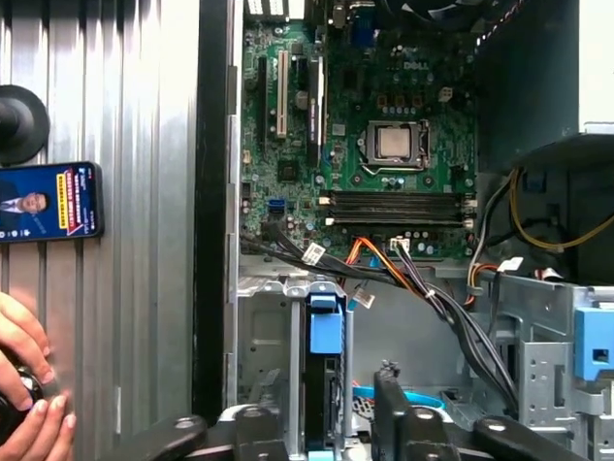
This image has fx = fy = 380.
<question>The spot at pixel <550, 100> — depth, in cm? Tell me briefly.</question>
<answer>Approximately 29.2 cm.</answer>
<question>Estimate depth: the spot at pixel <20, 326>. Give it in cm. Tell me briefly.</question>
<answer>Estimated at 38.4 cm.</answer>
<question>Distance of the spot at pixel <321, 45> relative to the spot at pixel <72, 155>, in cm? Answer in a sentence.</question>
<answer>That's roughly 28.6 cm.</answer>
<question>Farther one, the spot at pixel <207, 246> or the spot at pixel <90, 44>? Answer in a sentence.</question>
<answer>It would be the spot at pixel <90, 44>.</answer>
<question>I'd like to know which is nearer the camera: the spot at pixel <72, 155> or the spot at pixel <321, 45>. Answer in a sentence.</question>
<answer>The spot at pixel <321, 45> is in front.</answer>
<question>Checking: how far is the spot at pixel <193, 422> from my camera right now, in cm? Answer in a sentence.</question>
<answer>The depth is 10.0 cm.</answer>
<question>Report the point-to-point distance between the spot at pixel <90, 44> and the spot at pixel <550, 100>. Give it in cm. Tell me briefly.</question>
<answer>Roughly 45.0 cm.</answer>
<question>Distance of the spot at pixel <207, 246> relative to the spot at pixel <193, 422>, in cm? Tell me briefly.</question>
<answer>Around 14.6 cm.</answer>
